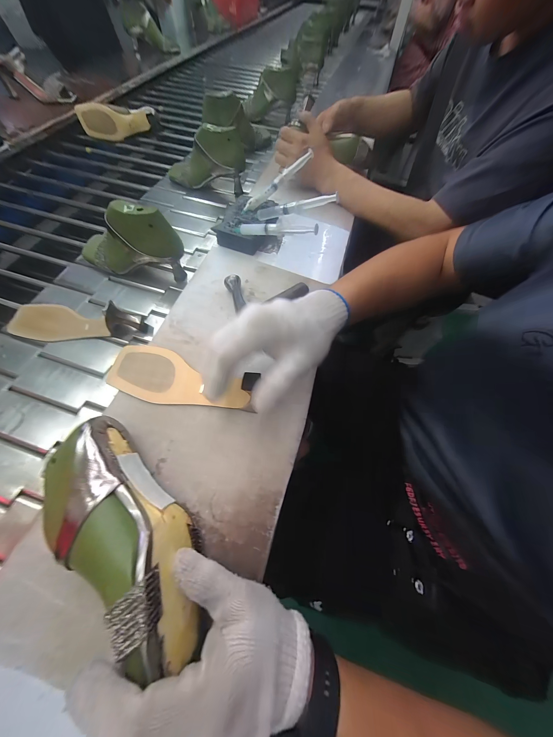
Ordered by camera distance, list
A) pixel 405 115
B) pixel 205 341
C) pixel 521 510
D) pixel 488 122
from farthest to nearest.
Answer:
pixel 405 115
pixel 488 122
pixel 205 341
pixel 521 510

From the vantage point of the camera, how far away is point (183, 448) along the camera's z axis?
288 millimetres

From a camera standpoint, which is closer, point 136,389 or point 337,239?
point 136,389

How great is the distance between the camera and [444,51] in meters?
0.507

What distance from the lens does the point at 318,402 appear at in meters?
0.536

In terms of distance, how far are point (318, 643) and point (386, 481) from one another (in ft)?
1.010

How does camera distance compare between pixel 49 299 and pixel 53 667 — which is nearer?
pixel 53 667

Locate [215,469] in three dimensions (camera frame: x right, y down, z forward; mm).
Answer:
(-73, 121, 280)

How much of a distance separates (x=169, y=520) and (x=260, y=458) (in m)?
0.111

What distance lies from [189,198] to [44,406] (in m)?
0.594

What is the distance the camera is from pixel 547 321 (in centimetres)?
18.4

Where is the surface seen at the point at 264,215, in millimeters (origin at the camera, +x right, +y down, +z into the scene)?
(-22, -285, 436)

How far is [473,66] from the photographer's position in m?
0.459

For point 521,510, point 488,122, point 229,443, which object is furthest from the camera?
point 488,122

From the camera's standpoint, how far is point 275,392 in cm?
22.2

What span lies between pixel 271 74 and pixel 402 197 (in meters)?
0.738

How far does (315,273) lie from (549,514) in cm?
41.5

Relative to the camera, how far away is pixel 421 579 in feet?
0.918

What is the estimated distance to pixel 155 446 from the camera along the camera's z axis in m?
0.287

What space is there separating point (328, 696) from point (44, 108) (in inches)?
55.09

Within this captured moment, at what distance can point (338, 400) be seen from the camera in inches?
20.96

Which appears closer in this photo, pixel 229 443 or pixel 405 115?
pixel 229 443

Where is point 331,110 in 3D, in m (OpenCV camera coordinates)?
(0.120, -0.564, 0.513)
